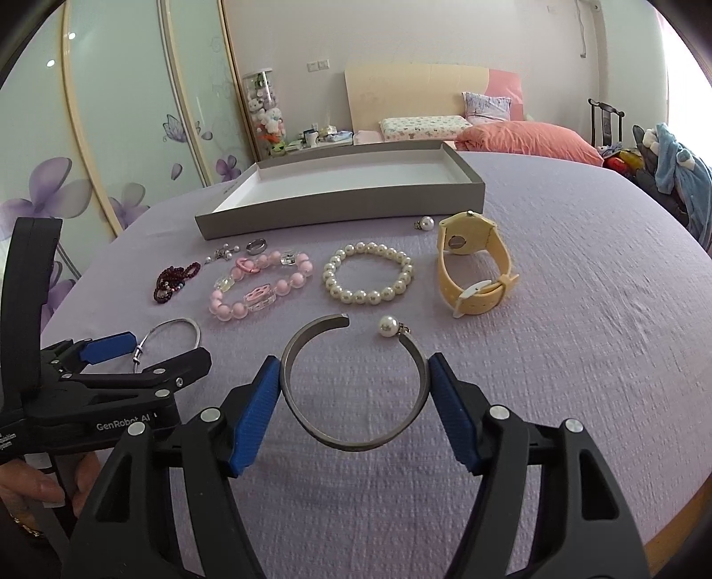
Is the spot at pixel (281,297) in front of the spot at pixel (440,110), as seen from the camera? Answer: Yes
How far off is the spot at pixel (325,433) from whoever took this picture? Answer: 0.123 m
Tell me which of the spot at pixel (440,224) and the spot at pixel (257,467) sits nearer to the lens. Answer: The spot at pixel (257,467)
